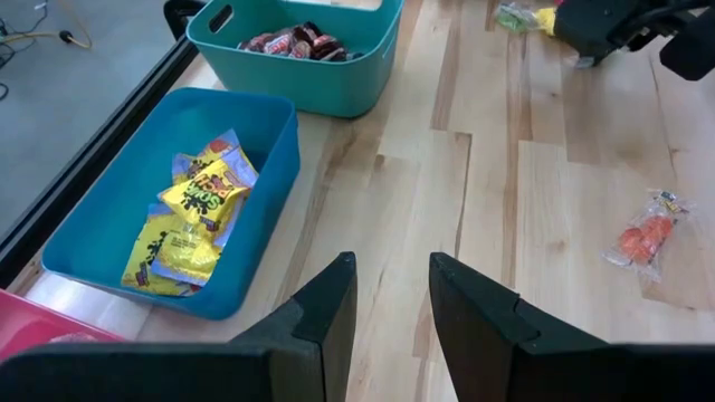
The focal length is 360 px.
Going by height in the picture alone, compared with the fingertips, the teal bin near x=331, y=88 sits higher.
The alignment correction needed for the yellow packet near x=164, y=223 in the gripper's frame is 176 mm to the left and 64 mm down.
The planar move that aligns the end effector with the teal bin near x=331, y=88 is 38 mm to the left and 42 mm up.
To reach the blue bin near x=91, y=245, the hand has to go left.
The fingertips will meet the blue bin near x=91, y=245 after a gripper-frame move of 214 mm to the left, 65 mm down and 146 mm forward.
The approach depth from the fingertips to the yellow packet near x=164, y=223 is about 183 mm.
